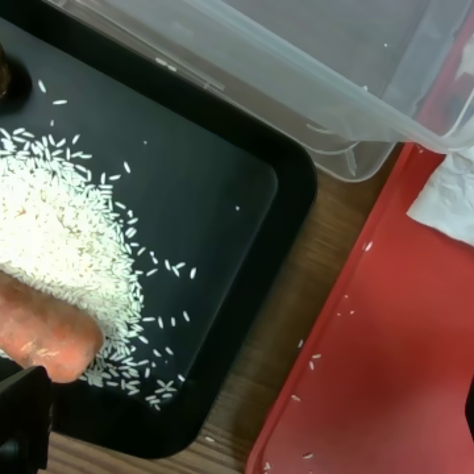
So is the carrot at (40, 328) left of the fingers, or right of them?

left

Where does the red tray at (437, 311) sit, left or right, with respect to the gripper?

right

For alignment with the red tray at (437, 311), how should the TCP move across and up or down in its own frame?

124 mm right and 109 mm down

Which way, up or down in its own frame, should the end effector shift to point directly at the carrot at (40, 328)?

down

